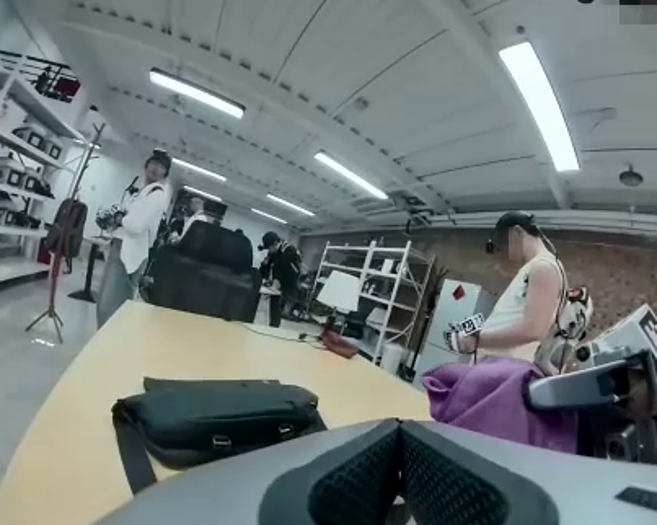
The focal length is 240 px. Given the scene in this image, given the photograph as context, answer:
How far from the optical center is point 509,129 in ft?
6.03

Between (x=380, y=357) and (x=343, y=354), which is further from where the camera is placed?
(x=380, y=357)

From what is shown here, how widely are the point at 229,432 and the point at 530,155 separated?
3070 millimetres

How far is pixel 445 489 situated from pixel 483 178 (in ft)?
11.47

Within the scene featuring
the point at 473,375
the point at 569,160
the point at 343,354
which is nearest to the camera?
the point at 473,375

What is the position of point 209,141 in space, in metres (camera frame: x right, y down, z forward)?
(-2.215, -2.206, 4.413)

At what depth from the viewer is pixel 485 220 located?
2.96 meters

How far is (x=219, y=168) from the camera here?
582.5 cm

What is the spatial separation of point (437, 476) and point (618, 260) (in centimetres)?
334.3

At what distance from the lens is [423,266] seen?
395.7cm

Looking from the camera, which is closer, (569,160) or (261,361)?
(261,361)

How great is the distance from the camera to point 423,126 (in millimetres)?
2421

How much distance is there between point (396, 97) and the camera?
2187 mm

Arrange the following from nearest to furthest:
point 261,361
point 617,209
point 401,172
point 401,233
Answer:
point 261,361 < point 617,209 < point 401,172 < point 401,233

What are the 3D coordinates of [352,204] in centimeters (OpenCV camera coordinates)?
(48.0, -121.1, 517.5)

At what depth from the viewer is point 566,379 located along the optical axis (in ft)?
0.37

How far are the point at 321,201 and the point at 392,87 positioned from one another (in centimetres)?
372.6

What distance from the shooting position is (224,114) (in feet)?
11.75

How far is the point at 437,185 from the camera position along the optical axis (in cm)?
341.9

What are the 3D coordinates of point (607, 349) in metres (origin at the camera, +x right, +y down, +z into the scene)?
(0.258, 0.075, 0.128)

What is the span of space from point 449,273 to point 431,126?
214.4cm

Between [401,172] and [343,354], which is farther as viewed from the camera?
[401,172]

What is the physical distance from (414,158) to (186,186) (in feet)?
19.39
